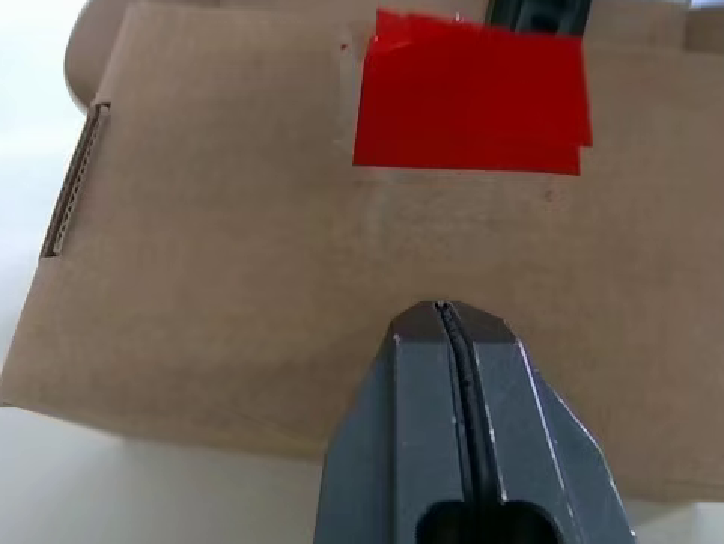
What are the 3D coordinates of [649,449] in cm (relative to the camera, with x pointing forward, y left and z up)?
(9.4, -4.7, -2.9)

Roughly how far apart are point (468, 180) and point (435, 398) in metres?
0.06

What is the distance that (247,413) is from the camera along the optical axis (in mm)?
97

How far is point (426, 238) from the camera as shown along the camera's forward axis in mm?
109

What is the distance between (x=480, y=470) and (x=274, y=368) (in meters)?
0.05

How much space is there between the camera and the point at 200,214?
11.3 centimetres

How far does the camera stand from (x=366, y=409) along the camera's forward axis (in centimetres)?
6.7

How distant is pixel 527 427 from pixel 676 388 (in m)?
0.05

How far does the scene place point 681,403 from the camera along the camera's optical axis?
96 mm

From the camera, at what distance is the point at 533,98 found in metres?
0.12

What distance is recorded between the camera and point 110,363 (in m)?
0.10

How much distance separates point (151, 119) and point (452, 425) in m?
0.09

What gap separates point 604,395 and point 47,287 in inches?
3.94

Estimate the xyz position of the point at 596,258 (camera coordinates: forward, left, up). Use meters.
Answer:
(0.107, -0.043, 0.002)

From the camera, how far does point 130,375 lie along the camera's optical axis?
10.2 cm

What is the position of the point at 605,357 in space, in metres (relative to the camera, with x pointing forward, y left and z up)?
(0.099, -0.042, -0.015)

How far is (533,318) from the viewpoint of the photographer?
0.10 meters

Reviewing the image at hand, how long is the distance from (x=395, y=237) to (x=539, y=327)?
0.03m
